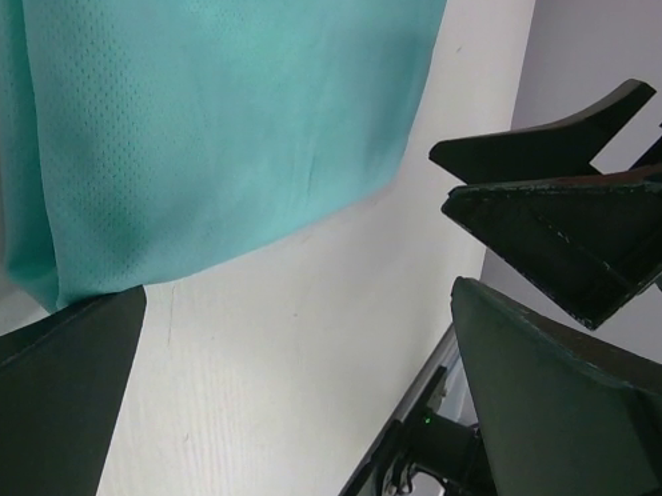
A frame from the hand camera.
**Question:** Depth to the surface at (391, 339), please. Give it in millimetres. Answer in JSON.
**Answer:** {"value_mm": 457}

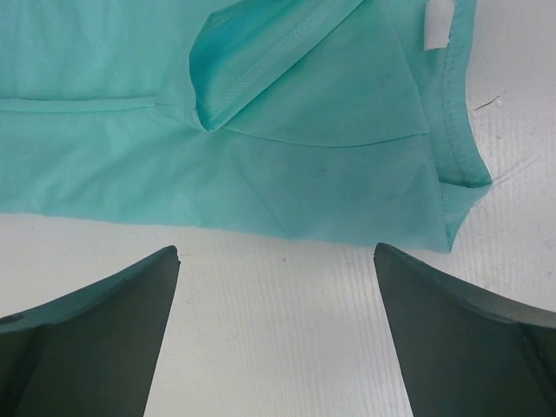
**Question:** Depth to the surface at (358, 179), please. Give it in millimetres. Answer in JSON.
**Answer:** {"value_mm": 217}

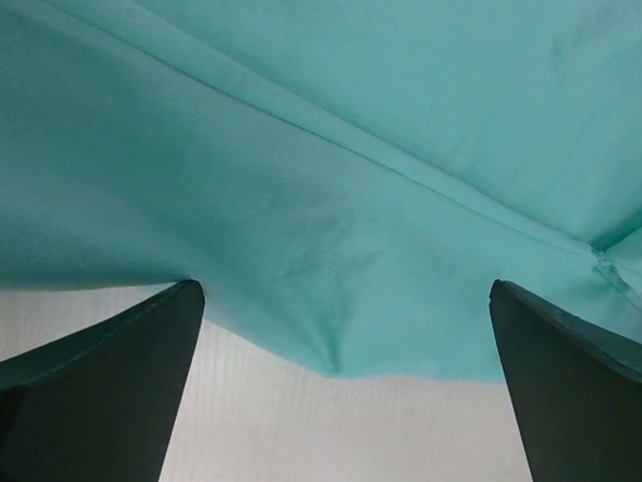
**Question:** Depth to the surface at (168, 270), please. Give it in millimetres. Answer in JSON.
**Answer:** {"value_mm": 181}

